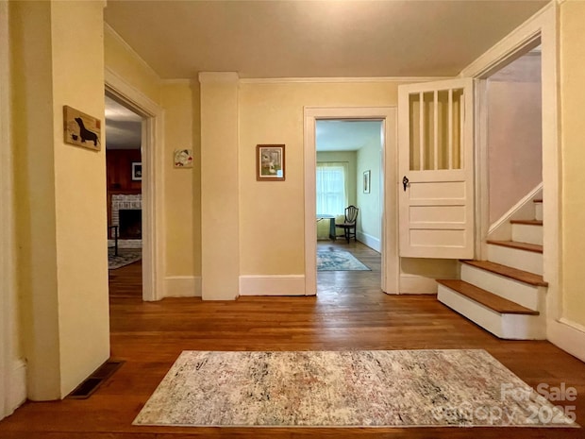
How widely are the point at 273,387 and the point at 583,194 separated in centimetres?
216

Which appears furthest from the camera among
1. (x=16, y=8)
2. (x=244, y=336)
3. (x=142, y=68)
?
(x=142, y=68)

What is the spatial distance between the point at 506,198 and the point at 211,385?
3087 millimetres

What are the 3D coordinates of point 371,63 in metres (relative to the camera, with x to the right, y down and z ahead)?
(0.75, -1.49, 2.66)

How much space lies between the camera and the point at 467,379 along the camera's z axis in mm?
1487

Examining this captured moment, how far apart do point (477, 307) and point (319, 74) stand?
2576mm

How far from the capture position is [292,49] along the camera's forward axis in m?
2.41

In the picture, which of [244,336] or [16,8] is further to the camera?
[244,336]

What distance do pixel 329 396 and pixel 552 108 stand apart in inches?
91.8

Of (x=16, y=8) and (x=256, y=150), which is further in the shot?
(x=256, y=150)

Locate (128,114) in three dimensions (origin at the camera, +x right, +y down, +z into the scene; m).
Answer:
(-2.47, -1.58, 4.27)

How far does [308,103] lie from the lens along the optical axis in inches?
118

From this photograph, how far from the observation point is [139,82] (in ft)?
8.45

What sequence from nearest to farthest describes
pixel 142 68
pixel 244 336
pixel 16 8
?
pixel 16 8, pixel 244 336, pixel 142 68

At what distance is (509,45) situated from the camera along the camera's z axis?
223 cm

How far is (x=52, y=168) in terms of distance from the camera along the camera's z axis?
1.34 meters

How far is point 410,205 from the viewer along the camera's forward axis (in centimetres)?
285

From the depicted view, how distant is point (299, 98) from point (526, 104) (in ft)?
7.51

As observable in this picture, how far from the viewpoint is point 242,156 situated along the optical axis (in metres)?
3.05

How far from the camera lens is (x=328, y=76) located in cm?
294

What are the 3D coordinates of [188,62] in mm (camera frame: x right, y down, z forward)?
(-979, -1474, 2649)

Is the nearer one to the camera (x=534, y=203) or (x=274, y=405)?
(x=274, y=405)

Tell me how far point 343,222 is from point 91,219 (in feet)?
22.9
